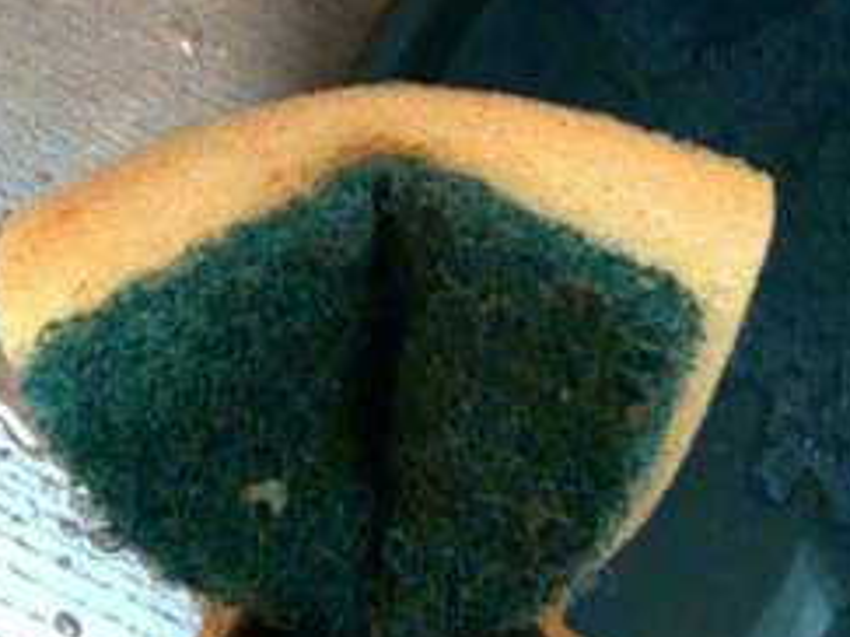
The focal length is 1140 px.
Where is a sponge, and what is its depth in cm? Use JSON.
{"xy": [376, 313], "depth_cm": 7.8}
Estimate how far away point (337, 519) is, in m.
0.08
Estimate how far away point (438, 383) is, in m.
0.08
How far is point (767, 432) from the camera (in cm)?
22.8
